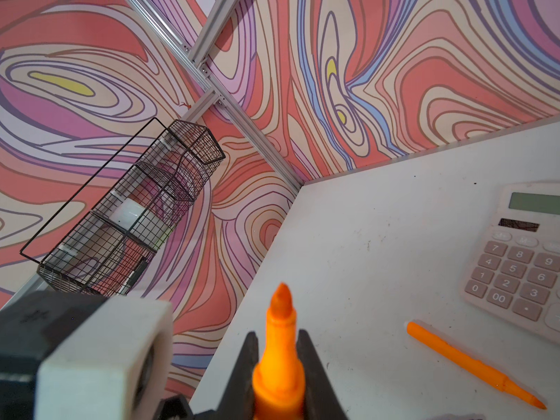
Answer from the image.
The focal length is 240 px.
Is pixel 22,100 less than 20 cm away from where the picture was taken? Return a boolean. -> False
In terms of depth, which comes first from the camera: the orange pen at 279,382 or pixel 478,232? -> The orange pen at 279,382
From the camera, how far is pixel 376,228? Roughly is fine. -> 45 cm
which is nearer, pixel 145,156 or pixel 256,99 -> Pixel 145,156
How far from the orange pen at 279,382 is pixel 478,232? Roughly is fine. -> 38 cm
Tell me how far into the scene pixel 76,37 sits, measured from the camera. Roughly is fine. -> 49 cm
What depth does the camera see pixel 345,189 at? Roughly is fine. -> 60 cm
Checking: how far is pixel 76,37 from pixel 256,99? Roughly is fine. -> 41 cm
